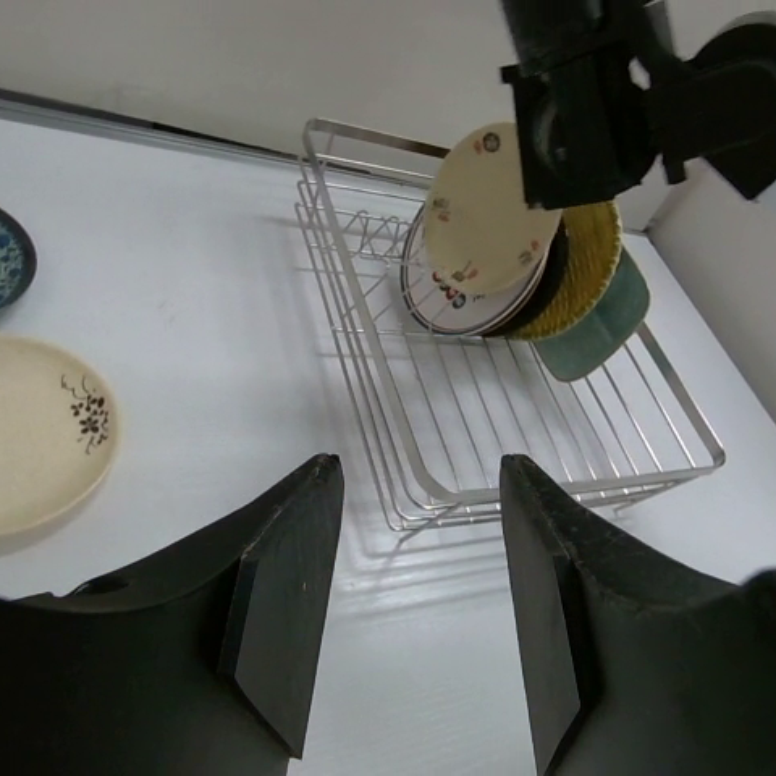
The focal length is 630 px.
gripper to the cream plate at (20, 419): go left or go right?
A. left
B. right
A
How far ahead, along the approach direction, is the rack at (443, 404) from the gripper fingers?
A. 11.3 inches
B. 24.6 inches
A
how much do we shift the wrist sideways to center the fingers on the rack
right: 0.3 inches
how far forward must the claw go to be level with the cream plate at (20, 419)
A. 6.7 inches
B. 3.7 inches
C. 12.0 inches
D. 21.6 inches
A
